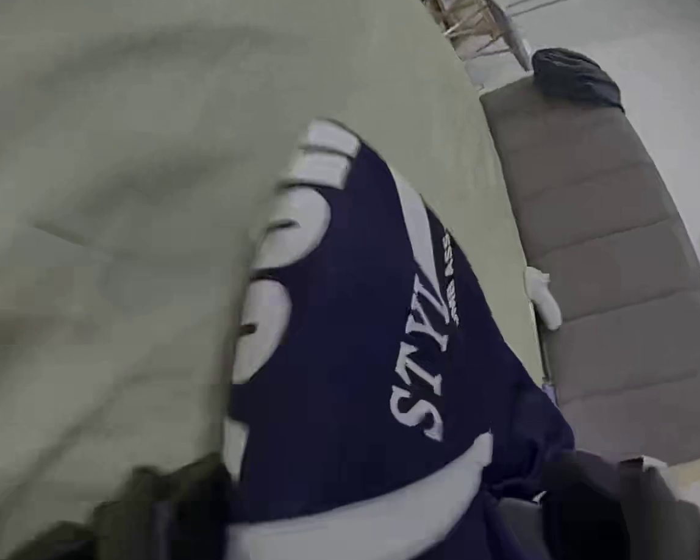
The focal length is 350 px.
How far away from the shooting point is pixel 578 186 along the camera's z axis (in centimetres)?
66.2

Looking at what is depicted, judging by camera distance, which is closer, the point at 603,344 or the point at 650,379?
the point at 650,379

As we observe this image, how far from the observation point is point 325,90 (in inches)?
7.94

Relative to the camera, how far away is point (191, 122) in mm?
119

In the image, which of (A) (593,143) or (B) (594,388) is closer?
(B) (594,388)

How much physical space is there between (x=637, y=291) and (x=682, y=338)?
0.432 feet

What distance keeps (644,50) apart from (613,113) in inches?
108.97

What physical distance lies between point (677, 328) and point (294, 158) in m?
0.694

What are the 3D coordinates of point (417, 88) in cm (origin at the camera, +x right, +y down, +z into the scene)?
(7.3, -23.0, 37.1)

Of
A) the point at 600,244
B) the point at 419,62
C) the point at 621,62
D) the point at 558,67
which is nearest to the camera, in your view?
the point at 419,62

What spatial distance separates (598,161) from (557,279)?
323mm

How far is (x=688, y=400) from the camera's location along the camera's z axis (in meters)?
0.379

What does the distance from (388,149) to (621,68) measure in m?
3.318

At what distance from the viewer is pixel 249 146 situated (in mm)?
141

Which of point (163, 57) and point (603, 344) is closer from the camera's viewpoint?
point (163, 57)

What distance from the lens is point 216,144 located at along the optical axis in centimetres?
12.7

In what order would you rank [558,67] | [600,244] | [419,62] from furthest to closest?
[558,67] > [600,244] > [419,62]

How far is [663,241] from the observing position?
0.500m

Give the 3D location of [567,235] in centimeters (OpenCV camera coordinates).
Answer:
(46.8, -10.5, 64.9)

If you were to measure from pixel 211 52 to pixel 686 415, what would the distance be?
76.6 cm

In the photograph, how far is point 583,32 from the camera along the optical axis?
7.710 feet

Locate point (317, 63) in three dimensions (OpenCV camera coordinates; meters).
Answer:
(-0.025, -0.141, 0.200)

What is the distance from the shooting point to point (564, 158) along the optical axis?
2.329 feet
